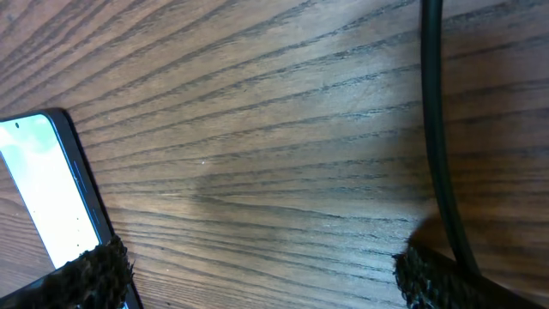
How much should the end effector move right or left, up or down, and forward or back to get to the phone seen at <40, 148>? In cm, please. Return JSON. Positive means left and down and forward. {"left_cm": 13.3, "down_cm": -0.8, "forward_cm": 7.2}
